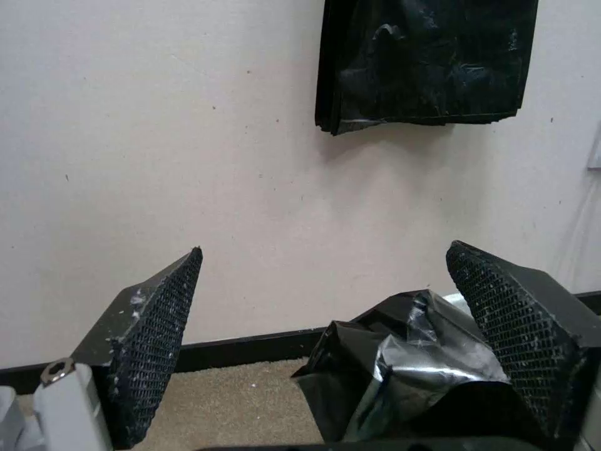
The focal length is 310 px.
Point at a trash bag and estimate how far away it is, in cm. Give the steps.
Position in the image: (416, 61)
Edge pixels: (318, 67), (528, 67)
Size in pixels = 528 - 318 = 210 px
True size: about 31.0 cm
Depth = focal length * true size / size in pixels = 310 * 31.0 / 210 = 45.8 cm
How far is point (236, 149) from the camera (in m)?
0.55
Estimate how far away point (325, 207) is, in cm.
60.4
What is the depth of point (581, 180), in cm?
62.9
